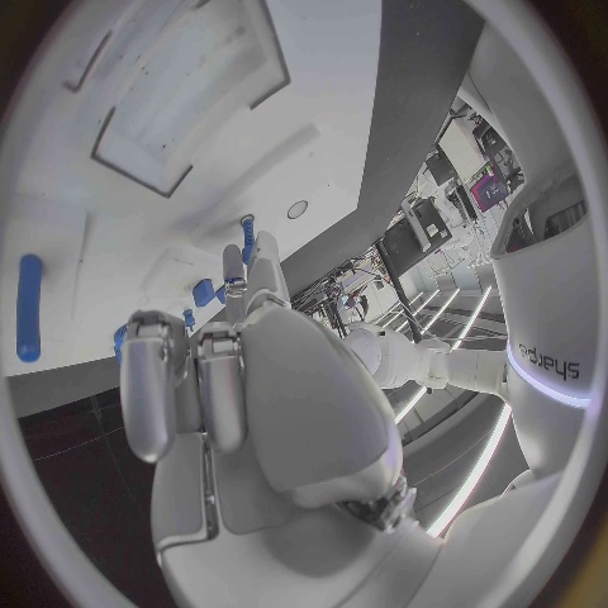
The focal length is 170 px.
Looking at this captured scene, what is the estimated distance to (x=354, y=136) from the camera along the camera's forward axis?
0.361 feet

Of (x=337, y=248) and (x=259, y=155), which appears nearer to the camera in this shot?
(x=259, y=155)

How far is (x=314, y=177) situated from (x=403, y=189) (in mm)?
249

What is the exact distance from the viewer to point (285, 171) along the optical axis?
0.11 meters

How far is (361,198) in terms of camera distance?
22.4cm

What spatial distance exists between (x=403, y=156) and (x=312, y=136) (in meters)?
0.16

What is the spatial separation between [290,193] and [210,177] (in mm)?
70

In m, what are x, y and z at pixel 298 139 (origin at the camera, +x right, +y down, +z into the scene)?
(0.000, -0.085, 0.092)

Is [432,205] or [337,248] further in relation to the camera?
[432,205]

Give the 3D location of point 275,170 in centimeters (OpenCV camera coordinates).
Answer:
(-1.6, -7.4, 10.5)

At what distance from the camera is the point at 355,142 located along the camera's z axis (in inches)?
4.62

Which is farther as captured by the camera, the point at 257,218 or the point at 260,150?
the point at 257,218

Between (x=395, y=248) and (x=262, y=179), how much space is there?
1.36 meters

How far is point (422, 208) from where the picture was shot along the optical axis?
1094mm

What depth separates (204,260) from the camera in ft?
0.47

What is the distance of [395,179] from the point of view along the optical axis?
0.22 meters

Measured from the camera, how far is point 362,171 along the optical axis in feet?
0.54
